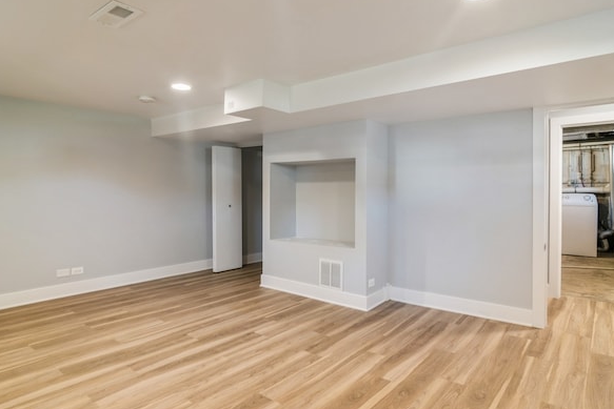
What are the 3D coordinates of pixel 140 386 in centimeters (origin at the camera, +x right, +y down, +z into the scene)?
(-116, 128, 252)

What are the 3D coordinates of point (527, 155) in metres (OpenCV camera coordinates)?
(2.21, -0.50, 3.55)

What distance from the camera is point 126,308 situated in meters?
4.24

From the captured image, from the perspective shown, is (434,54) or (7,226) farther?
(7,226)

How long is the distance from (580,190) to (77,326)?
985 centimetres

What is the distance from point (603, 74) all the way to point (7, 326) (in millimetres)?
5683

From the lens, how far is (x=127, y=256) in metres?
5.37

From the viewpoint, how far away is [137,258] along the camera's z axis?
5.48 metres

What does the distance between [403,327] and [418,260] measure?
3.24ft

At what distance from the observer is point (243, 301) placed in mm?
4497

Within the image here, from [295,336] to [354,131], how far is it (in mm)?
2367

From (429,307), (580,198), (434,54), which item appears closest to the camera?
(434,54)

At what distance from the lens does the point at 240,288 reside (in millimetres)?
5110

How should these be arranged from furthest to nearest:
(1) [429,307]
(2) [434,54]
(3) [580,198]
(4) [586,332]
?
(3) [580,198], (1) [429,307], (4) [586,332], (2) [434,54]

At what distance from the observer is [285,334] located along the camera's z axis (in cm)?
342

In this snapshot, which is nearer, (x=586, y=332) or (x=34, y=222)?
(x=586, y=332)

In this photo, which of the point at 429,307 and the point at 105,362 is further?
the point at 429,307

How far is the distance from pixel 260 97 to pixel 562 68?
2.46 metres

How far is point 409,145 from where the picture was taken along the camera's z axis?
14.2 ft

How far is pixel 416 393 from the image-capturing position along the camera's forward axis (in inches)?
94.1

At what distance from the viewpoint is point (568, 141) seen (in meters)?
8.04

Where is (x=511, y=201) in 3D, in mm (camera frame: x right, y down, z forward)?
(2114, -32, 3653)

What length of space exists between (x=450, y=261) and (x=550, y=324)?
44.7 inches
